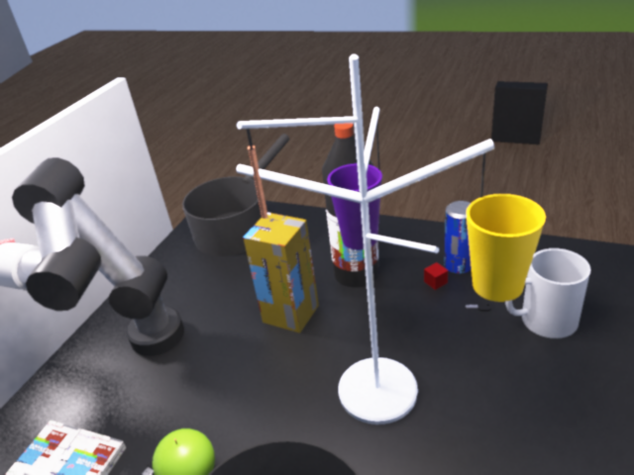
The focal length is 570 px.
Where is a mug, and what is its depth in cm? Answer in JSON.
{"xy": [554, 299], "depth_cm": 87.1}
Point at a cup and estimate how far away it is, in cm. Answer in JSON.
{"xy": [502, 252], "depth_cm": 63.4}
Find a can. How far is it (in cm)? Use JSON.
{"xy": [457, 238], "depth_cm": 101.7}
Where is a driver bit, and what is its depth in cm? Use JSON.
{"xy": [258, 182], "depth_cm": 54.2}
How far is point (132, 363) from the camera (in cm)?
97.3
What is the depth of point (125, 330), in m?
1.04
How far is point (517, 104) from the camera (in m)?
3.02
